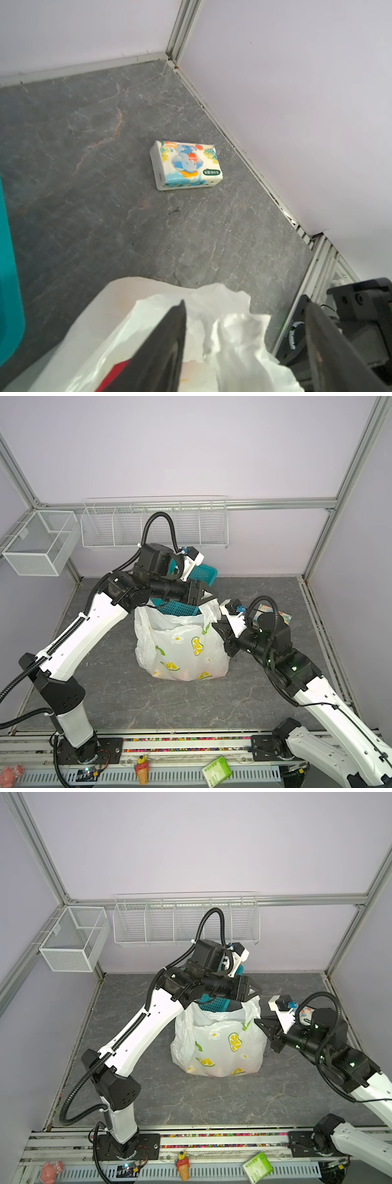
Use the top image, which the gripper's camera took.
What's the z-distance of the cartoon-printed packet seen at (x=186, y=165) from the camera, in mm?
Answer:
approximately 480 mm
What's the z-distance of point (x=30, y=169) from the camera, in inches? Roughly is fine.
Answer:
approximately 17 in
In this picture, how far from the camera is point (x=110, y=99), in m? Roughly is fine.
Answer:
approximately 0.55 m
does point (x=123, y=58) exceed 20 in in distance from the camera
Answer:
yes
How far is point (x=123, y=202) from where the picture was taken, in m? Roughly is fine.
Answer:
approximately 0.47 m
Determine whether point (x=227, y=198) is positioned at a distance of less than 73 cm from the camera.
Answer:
yes
